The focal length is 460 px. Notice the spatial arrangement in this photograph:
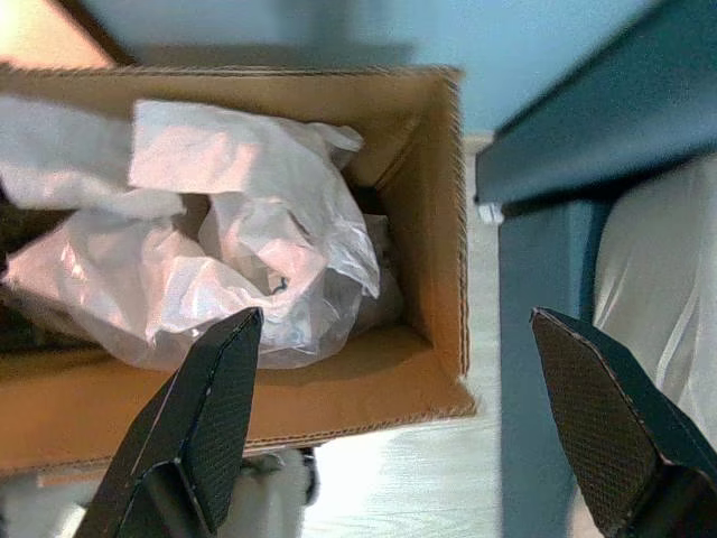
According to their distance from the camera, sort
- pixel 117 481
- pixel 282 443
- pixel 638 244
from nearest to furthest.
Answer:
pixel 117 481 < pixel 282 443 < pixel 638 244

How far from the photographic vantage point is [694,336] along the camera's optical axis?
1.173 feet

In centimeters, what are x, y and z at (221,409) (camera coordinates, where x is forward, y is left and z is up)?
(8.1, 2.4, -2.6)

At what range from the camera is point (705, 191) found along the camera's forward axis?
38.3cm

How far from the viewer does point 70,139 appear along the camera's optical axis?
0.288 m

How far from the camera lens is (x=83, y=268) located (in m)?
0.279

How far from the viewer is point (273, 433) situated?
25.7cm

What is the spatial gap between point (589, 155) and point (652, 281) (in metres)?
0.135

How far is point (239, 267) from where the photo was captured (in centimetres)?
27.4

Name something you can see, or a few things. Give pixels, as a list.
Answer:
- shared cardboard box (425, 203)

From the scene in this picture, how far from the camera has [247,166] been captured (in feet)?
0.903

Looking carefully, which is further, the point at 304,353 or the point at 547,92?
the point at 547,92

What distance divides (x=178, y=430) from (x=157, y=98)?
0.276m

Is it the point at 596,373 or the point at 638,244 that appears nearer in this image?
the point at 596,373

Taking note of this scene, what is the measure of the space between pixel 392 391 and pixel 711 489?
24.3 cm

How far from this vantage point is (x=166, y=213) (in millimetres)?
303

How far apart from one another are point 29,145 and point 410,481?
64.2 centimetres

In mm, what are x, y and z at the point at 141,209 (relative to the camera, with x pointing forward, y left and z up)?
(302, 145, 36)
